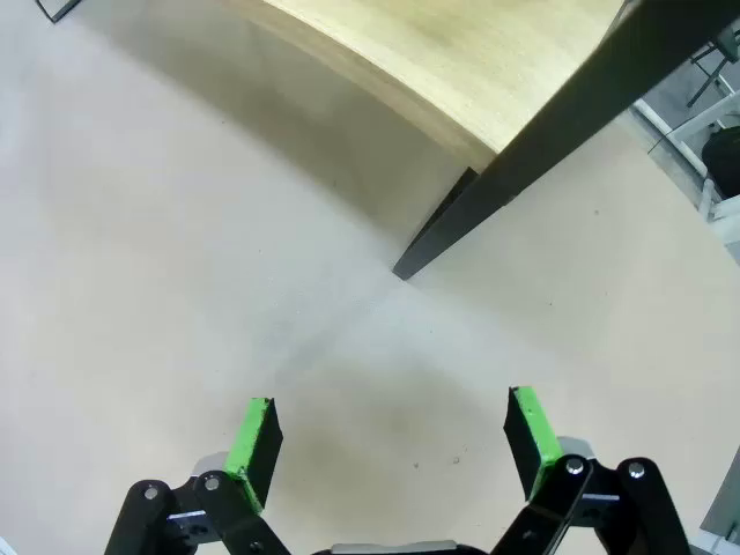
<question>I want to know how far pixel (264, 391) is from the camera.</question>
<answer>243 millimetres</answer>
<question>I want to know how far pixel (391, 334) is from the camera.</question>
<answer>256 millimetres</answer>
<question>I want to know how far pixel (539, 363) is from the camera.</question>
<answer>264 millimetres</answer>
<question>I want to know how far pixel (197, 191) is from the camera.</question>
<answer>254 millimetres</answer>
